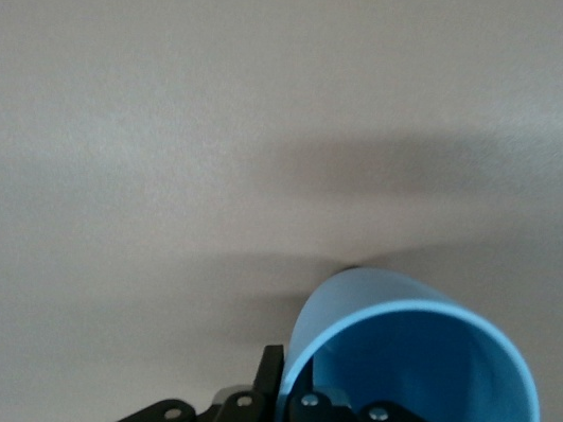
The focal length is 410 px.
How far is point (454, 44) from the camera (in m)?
0.19
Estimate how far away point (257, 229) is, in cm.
20.7
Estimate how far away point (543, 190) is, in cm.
20.7
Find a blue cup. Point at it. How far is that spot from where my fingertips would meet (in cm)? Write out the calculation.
Where the fingertips would meet: pixel (287, 386), depth ≈ 16.4 cm
Blue cup: pixel (384, 337), depth ≈ 21.6 cm
Ahead = object depth - fingertip depth = 21.6 - 16.4 = 5.2 cm
Right of the fingertips ≈ 4.8 cm
Down from the fingertips ≈ -0.6 cm
Straight-line distance = sqrt(ahead^2 + right^2 + down^2) = sqrt(5.2^2 + 4.8^2 + (-0.6)^2) = 7.1 cm
